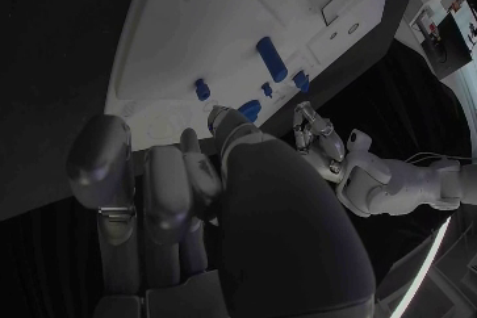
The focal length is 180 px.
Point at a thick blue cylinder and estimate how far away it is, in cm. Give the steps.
Pixel: (266, 46)
Edge pixels: (261, 39), (282, 79)
Apparent size = √((282 - 261)² + (79 - 39)²) = 45 px
Real size ≈ 3.9 cm
Distance = focal length · real size / apparent size = 180 · 3.9 / 45 = 15.6 cm
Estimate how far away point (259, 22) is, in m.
0.139
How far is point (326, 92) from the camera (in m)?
0.561
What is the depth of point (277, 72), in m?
0.157
